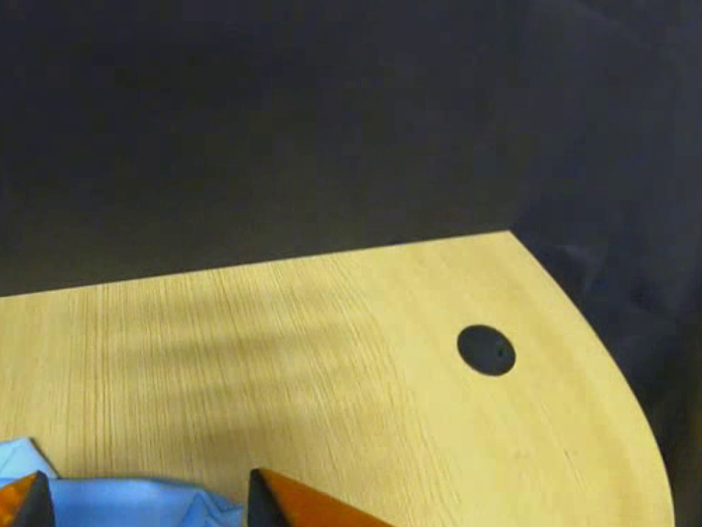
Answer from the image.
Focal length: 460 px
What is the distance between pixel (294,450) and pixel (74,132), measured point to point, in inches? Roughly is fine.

around 10 in

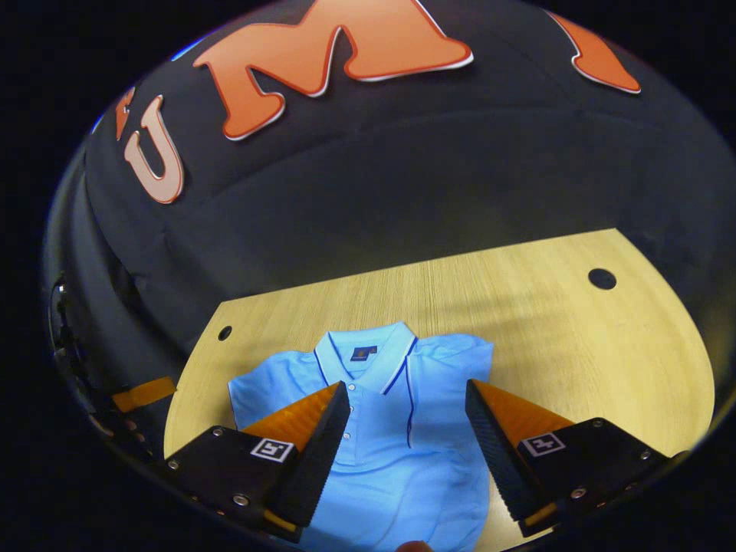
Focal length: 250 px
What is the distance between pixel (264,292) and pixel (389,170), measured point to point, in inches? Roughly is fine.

around 18 in

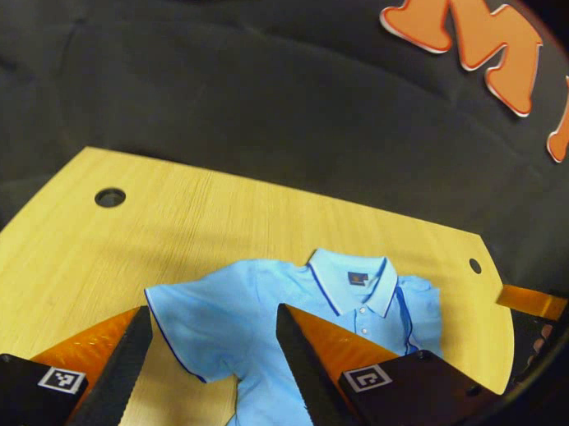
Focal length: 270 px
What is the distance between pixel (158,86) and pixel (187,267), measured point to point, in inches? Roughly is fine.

around 13 in

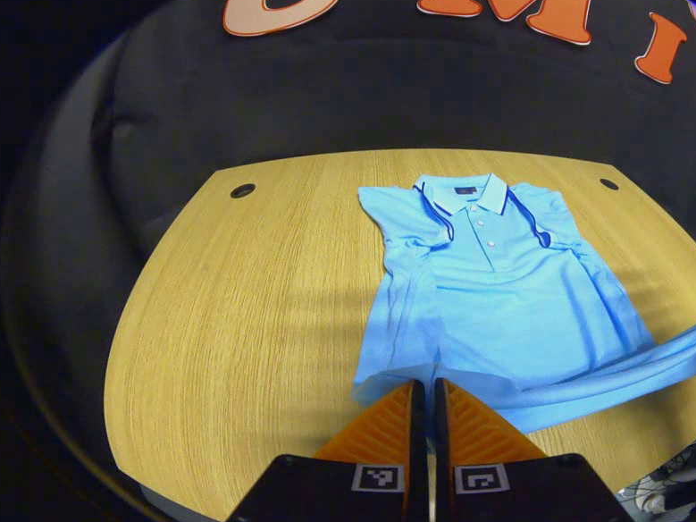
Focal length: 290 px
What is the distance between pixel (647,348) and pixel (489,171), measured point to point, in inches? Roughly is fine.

around 19 in

